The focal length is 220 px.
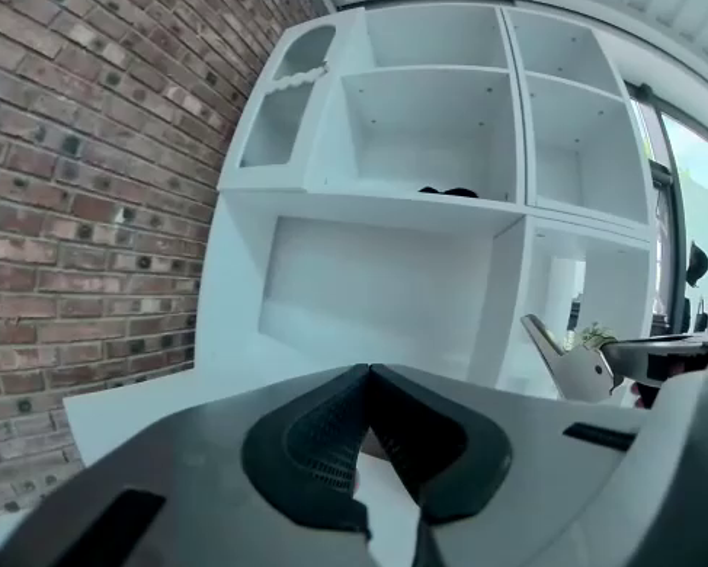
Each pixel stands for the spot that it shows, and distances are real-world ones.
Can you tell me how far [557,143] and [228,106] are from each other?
1018 millimetres

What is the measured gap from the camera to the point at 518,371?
53.8 centimetres

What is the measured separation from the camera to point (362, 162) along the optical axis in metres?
0.613

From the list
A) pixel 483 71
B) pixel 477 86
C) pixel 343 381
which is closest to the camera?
pixel 343 381

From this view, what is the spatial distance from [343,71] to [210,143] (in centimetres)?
45.3

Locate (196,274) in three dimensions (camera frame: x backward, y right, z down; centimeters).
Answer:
(-62.8, -50.3, -2.0)

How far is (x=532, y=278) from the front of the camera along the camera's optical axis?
526 millimetres

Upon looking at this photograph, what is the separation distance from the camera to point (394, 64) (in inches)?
21.33

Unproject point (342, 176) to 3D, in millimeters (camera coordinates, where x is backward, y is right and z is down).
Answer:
(-529, -32, -277)

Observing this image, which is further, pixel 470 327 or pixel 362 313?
pixel 362 313

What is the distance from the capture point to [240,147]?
475mm

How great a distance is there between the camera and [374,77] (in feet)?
1.244

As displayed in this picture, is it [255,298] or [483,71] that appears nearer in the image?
[483,71]

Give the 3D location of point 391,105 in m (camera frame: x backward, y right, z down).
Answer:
(-0.464, 0.097, -0.467)

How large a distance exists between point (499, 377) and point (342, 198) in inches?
16.69

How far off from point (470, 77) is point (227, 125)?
71.9 centimetres

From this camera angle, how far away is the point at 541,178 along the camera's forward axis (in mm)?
447

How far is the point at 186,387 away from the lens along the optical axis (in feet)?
1.493

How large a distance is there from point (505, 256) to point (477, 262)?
21.9 cm

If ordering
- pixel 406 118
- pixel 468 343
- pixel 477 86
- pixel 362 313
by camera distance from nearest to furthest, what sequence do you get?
pixel 477 86 < pixel 406 118 < pixel 468 343 < pixel 362 313

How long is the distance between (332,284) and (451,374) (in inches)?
18.60

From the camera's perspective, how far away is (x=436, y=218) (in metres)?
0.420

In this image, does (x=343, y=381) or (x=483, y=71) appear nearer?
(x=343, y=381)
